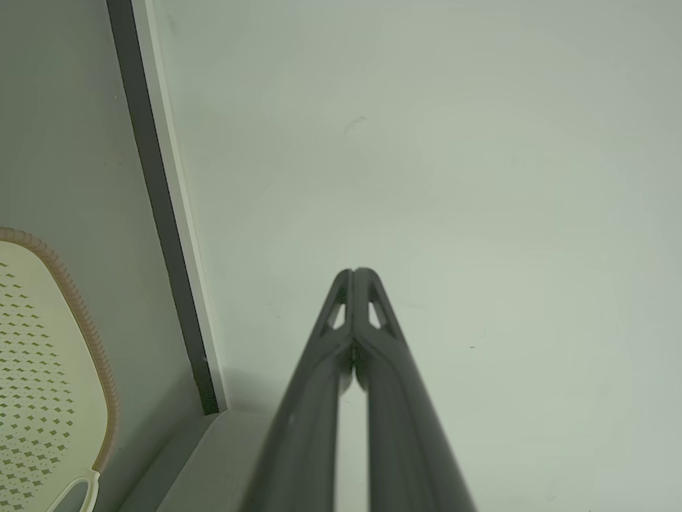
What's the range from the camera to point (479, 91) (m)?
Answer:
0.308 meters
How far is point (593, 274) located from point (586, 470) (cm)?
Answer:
24.2 centimeters
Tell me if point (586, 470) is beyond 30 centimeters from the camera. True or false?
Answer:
true
